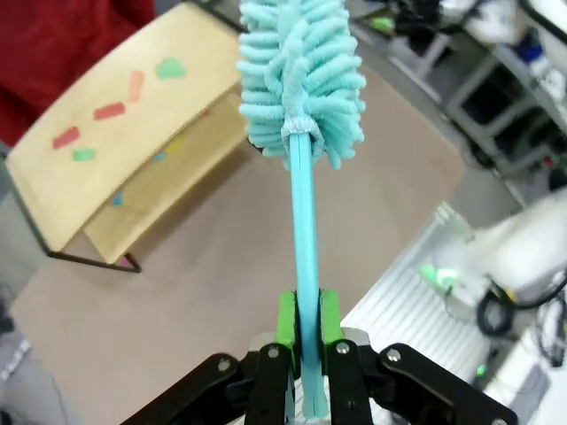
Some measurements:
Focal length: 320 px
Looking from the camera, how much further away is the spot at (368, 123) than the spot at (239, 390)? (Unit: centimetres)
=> 70.2 cm
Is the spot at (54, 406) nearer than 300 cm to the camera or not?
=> yes
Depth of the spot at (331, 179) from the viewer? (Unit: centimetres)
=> 75.4 cm
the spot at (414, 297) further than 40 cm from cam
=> yes
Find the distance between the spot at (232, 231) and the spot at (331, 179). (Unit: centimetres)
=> 26.1 cm
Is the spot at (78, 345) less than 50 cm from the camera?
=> no
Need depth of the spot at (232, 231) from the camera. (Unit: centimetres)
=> 70.8 cm
